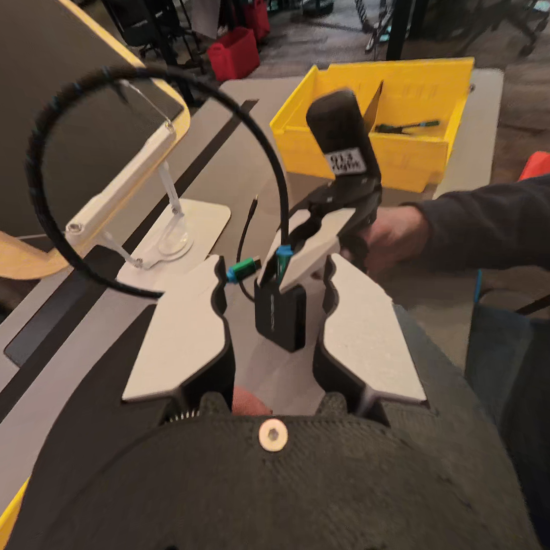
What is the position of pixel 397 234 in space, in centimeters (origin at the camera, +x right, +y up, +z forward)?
(13.7, 4.5, 25.7)

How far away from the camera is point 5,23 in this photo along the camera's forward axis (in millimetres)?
271

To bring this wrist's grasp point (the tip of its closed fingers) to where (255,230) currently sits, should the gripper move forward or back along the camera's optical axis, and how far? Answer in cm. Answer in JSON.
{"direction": "forward", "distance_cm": 29.6}

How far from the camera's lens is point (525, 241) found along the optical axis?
0.846 ft

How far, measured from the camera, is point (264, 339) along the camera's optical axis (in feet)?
1.100

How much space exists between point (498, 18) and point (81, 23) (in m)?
2.746

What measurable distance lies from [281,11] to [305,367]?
4661 mm

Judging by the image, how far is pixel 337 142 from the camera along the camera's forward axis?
0.736 feet

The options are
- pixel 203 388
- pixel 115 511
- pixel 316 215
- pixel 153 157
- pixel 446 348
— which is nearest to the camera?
pixel 115 511

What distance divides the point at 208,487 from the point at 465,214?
0.333 meters

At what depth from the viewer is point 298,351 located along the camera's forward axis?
0.316 m

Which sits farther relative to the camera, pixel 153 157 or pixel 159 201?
pixel 159 201

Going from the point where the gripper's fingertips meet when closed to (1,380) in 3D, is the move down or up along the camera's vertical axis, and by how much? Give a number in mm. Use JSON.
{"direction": "down", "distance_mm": 192}

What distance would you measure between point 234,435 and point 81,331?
1.639ft

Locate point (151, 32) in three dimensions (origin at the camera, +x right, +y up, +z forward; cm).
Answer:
(-106.9, 210.6, 200.4)

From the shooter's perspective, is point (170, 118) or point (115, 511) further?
point (170, 118)

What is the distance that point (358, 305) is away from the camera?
89 millimetres

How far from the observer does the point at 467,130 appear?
44.5 cm

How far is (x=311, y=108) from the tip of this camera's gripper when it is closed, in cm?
15.8

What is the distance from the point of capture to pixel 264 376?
311 mm

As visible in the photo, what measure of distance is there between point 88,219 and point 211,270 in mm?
247

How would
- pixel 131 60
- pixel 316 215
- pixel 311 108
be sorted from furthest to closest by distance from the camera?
pixel 131 60
pixel 316 215
pixel 311 108

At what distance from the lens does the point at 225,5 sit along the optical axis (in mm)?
2345

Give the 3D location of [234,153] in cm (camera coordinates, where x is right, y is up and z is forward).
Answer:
(-9.9, 30.0, 57.0)

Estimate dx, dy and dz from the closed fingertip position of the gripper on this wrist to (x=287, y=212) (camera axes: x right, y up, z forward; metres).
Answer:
(0.010, 0.040, 0.045)

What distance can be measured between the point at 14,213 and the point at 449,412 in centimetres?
38.4

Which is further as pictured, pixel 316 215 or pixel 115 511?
pixel 316 215
